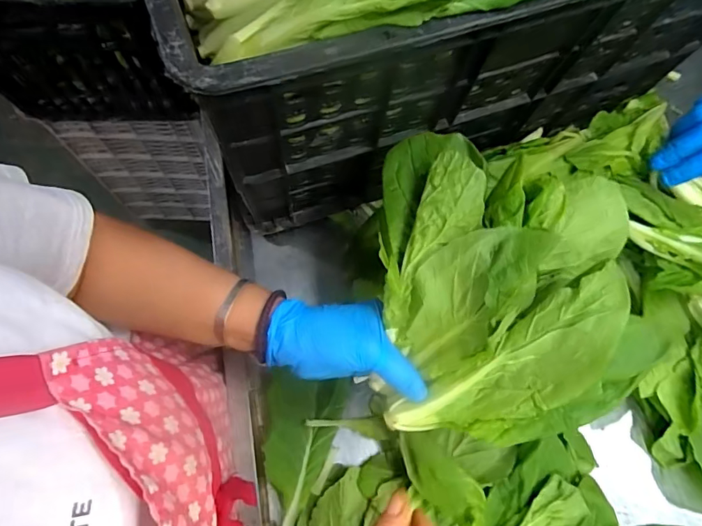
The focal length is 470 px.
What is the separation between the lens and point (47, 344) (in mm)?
230

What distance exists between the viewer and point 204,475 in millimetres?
273

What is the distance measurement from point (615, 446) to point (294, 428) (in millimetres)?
696

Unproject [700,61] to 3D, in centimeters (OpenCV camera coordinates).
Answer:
(47.3, -27.3, 64.0)

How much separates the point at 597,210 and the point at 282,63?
24.0cm

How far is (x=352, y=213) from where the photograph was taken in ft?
1.735

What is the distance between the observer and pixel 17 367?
210mm

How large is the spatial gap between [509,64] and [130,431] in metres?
0.354

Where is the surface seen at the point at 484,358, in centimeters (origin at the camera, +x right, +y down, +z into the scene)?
(9.2, 6.6, 32.5)

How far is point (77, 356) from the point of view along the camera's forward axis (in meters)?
0.237

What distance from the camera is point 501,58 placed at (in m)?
0.348

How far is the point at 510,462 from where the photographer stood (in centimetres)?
43.0

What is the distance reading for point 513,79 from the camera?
391 mm

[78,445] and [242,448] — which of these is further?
[242,448]

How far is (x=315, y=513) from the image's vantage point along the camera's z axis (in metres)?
0.424

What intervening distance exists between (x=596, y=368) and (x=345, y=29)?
258 mm

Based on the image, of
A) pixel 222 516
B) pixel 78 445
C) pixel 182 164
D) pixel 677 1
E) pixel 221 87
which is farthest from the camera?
pixel 182 164

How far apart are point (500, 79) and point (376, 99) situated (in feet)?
0.387

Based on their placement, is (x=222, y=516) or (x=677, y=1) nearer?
(x=222, y=516)

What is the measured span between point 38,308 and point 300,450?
278 mm

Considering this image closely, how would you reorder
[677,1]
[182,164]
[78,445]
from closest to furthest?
1. [78,445]
2. [677,1]
3. [182,164]

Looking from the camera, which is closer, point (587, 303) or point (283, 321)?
point (587, 303)

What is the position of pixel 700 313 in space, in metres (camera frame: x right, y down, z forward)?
(0.322, 0.047, 0.435)
